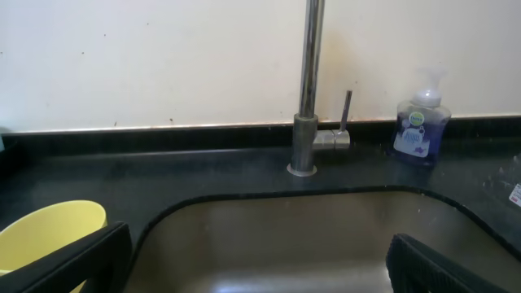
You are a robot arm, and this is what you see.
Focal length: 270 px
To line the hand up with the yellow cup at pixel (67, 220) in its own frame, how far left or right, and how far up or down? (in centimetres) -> Go 17.5 cm left and 9.3 cm down.
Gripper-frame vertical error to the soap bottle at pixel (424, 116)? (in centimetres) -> It's 8.6 cm down in the gripper's frame.
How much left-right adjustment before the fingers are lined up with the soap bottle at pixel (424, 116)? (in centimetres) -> It comes to 26.9 cm right.
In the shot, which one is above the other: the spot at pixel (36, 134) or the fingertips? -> The spot at pixel (36, 134) appears above the fingertips in the shot.
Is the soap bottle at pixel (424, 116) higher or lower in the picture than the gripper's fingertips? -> The soap bottle at pixel (424, 116) is higher in the picture.
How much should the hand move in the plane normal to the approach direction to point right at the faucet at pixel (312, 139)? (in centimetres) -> It's 7.4 cm right and 10.2 cm down in the gripper's frame.
